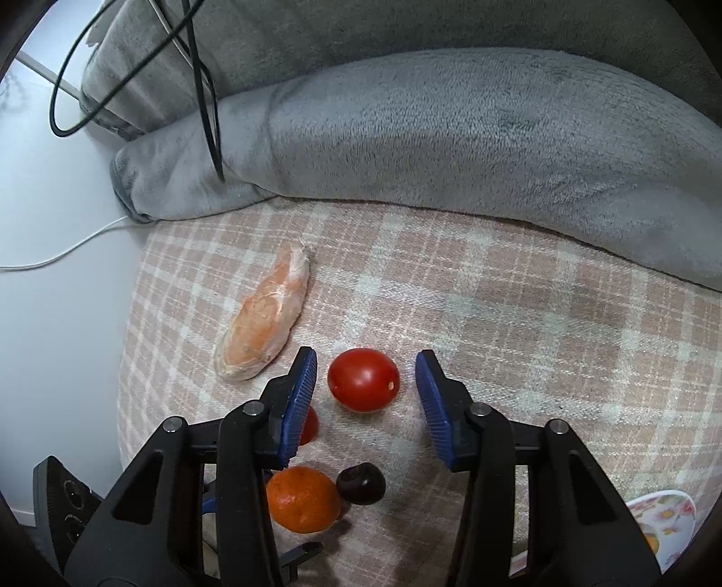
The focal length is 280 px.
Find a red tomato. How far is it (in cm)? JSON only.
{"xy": [362, 375], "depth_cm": 11.1}
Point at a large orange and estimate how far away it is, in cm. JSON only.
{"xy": [304, 502], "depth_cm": 10.2}
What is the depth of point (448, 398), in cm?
8.4
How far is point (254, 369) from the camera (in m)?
0.15
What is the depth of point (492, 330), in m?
0.12
